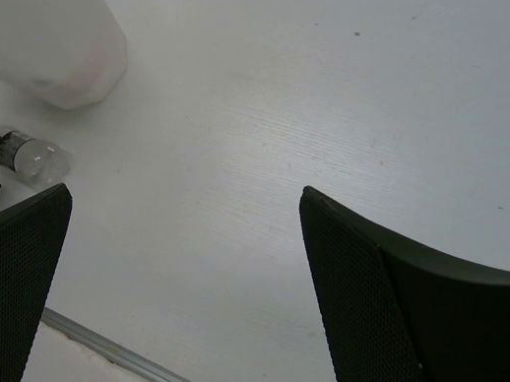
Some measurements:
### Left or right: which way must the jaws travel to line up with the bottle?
Left

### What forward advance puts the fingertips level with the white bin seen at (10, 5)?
0.250 metres

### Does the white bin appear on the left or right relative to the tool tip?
Left

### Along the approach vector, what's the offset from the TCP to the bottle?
0.231 metres

